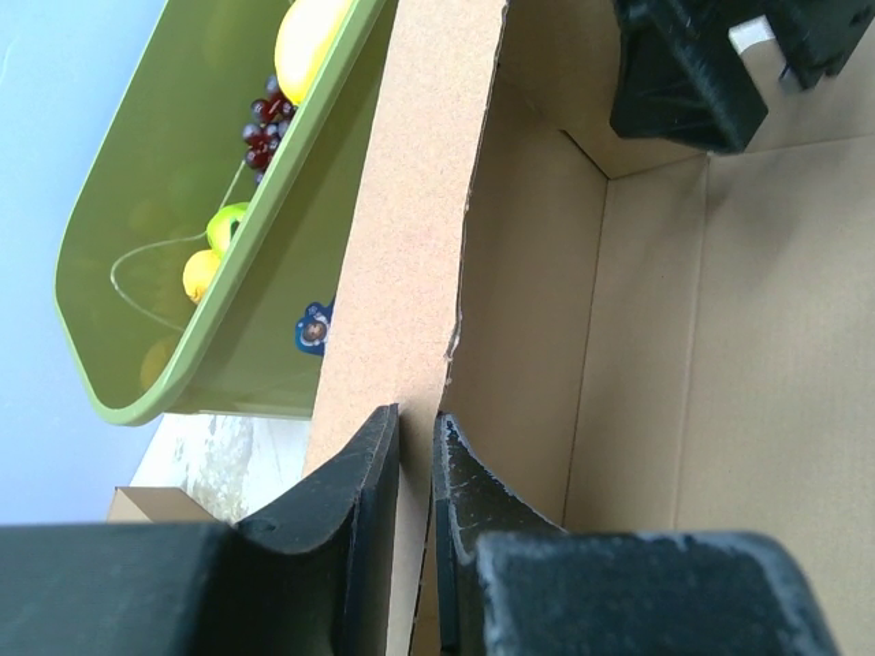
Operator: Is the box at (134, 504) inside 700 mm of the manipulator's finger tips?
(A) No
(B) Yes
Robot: B
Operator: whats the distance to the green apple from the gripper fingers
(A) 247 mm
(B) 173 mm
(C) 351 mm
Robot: C
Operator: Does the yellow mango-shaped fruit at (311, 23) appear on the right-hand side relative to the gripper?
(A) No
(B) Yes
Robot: A
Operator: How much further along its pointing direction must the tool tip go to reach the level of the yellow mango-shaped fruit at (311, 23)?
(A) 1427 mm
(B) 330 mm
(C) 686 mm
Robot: B
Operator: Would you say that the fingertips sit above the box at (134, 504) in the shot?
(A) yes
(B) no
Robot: A
